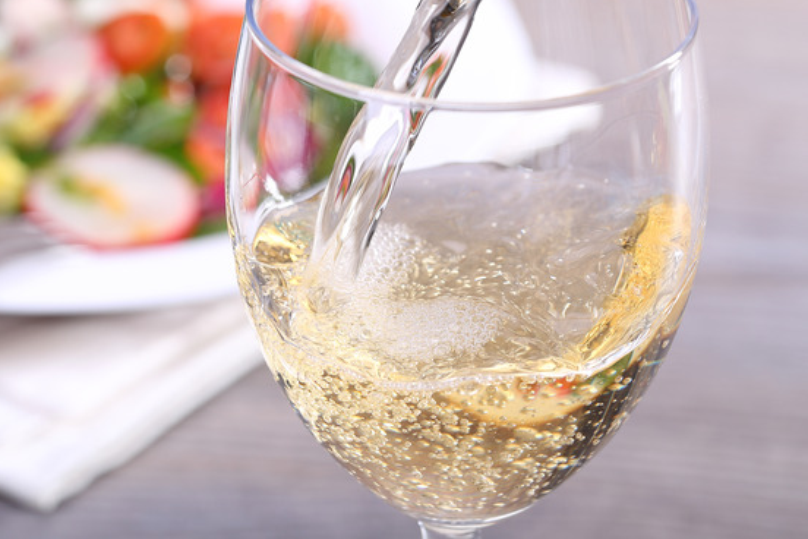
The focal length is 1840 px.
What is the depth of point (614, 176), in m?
0.272
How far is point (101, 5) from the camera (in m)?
0.530
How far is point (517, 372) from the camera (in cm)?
26.2
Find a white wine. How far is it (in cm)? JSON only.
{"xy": [474, 333], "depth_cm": 26.8}
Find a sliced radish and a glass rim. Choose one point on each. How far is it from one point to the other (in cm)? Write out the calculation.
Sliced radish: at (113, 198), depth: about 44.1 cm
Glass rim: at (463, 104), depth: about 24.6 cm
Offset in the image plane: about 6.1 cm
Depth offset = 44.1 - 24.6 = 19.5 cm
Distance = sqrt(offset in the image plane^2 + depth offset^2) = sqrt(6.1^2 + 19.5^2) = 20.4 cm
